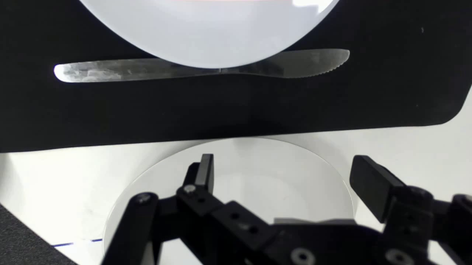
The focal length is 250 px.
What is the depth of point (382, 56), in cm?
20.5
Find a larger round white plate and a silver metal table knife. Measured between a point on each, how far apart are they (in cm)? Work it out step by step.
Larger round white plate: pixel (258, 184), depth ≈ 23.8 cm
Silver metal table knife: pixel (177, 70), depth ≈ 18.7 cm
Offset across the image ≈ 11.5 cm
Depth offset = 23.8 - 18.7 = 5.1 cm
Total distance = √(offset across the image² + depth offset²) = √(11.5² + 5.1²) = 12.6 cm
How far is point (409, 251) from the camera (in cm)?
7.1
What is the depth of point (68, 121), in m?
0.194
